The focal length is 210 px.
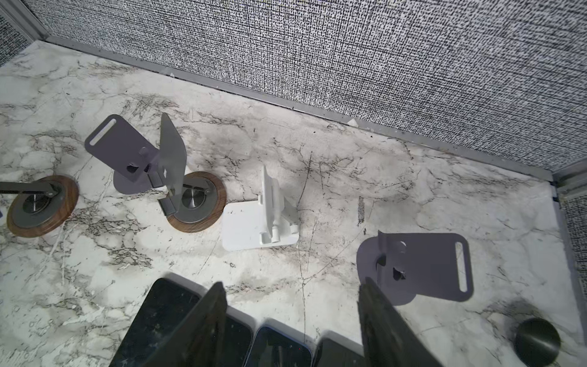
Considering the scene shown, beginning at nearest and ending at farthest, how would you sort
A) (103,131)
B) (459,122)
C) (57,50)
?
(103,131)
(459,122)
(57,50)

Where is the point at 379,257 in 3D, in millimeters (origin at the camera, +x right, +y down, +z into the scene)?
(134, 108, 288)

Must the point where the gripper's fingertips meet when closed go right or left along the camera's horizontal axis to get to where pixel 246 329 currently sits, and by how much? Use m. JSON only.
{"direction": "left", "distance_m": 0.045}

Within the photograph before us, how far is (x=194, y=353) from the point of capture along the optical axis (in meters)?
0.067

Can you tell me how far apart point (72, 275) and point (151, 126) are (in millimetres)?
244

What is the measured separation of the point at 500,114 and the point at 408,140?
13.0 cm

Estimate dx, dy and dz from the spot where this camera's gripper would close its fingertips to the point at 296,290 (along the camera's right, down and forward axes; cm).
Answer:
(1.7, 9.2, 18.0)

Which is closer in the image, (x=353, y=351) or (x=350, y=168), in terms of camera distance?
(x=353, y=351)

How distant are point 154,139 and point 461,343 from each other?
53.4 cm

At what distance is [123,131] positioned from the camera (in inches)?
11.10

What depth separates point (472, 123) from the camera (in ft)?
1.163

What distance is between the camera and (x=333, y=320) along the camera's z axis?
0.260 meters

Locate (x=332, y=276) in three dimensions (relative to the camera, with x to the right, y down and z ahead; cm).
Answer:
(6.5, 12.9, 28.1)

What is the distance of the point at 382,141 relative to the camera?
0.374 m

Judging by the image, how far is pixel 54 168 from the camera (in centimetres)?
35.1

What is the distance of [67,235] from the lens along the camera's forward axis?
30.2cm

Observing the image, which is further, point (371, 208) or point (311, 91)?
point (311, 91)

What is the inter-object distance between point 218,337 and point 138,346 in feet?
0.813

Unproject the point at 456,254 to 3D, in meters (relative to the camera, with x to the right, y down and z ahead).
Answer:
(0.164, 0.070, 0.195)

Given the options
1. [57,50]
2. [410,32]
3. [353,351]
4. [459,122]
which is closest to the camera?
[353,351]

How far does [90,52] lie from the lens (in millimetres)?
502

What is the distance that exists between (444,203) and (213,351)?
14.66 inches

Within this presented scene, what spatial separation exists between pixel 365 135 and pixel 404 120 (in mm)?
86

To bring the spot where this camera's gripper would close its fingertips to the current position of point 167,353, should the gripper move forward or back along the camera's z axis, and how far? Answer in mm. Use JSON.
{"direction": "back", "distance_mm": 36}

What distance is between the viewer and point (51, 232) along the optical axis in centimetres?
30.4

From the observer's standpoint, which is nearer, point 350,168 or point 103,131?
point 103,131

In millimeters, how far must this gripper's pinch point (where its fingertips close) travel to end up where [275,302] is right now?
203
